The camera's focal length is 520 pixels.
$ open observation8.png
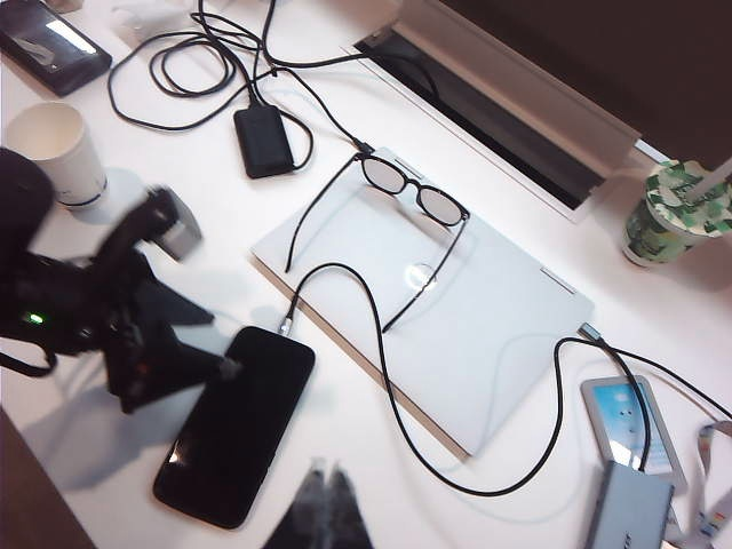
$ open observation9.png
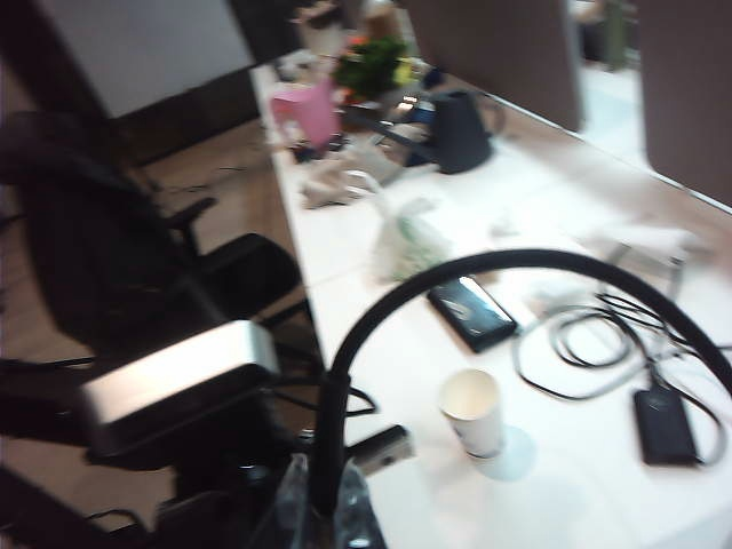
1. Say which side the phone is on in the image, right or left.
right
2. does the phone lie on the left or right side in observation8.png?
left
